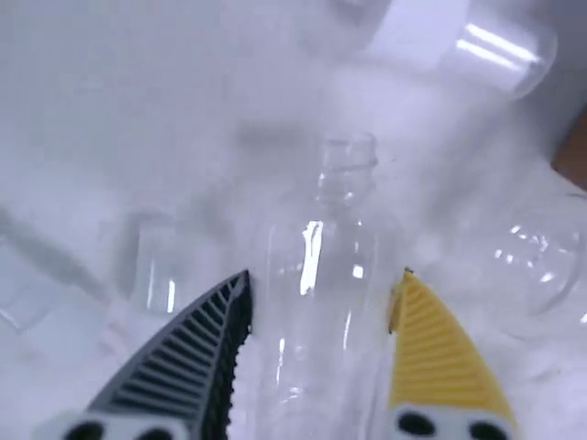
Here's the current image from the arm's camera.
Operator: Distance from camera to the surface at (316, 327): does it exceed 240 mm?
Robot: Nope.
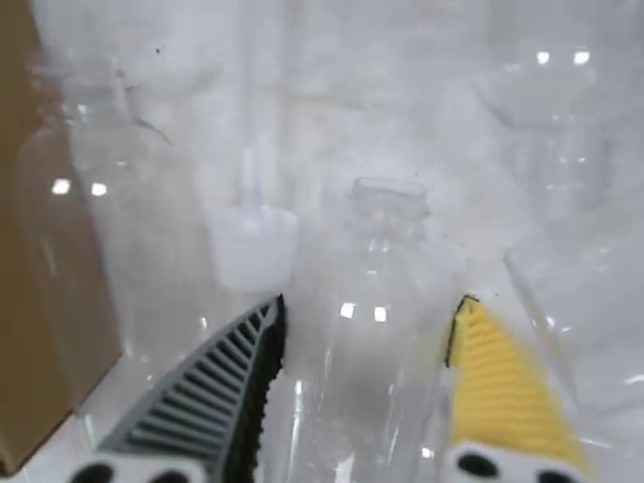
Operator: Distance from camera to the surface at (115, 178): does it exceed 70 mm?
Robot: Yep.
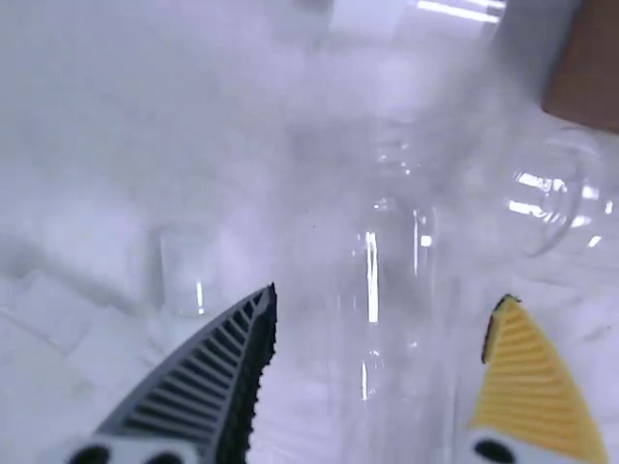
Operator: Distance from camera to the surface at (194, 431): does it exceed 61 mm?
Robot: Yep.
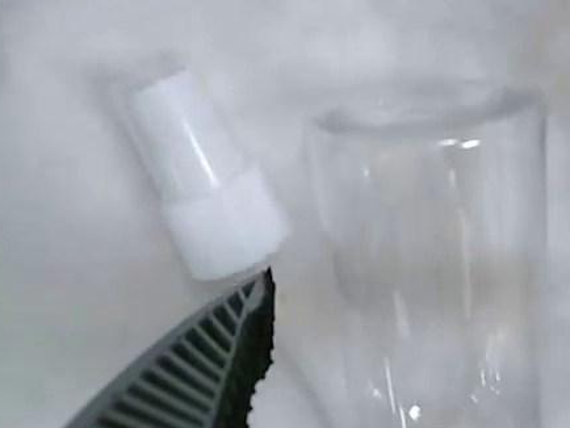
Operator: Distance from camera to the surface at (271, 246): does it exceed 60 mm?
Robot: Yep.
